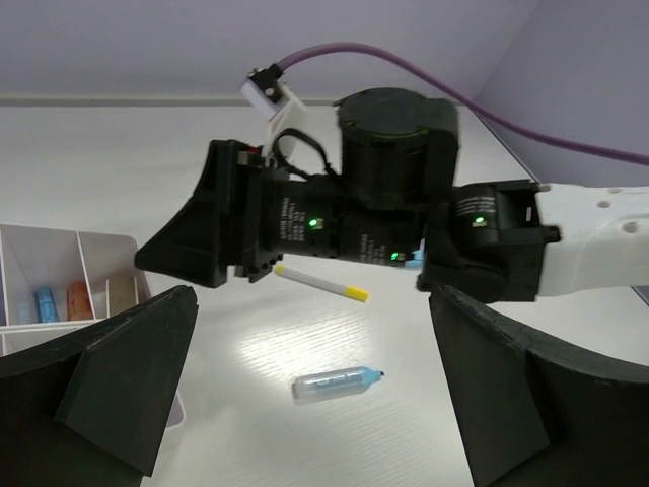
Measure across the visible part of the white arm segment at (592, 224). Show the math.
Real span ≈ 6.3 cm
Edges: (592, 188), (592, 288)
Span in the image = 288 - 188 = 100 px
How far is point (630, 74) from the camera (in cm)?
70.4
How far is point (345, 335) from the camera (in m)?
0.470
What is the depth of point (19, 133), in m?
0.499
